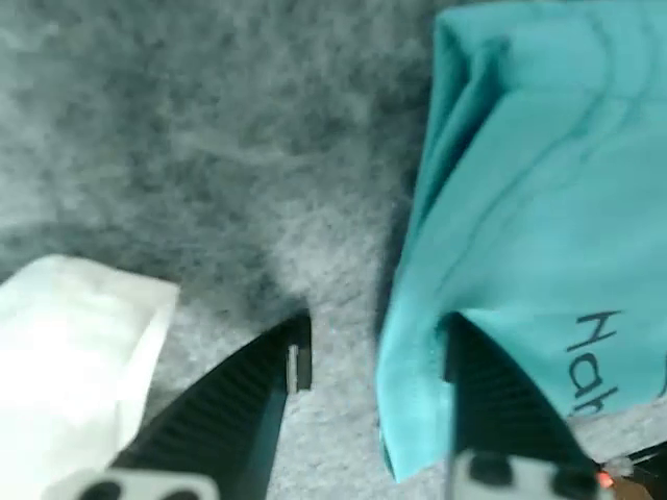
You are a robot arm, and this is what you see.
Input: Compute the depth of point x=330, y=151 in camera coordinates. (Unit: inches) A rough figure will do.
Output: 3 in
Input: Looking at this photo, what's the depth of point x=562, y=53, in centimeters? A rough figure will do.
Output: 8 cm
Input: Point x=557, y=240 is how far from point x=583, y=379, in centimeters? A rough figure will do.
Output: 7 cm
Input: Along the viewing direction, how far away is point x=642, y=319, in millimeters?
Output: 149 mm
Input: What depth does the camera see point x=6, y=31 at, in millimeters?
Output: 61 mm
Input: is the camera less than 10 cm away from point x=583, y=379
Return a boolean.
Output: false
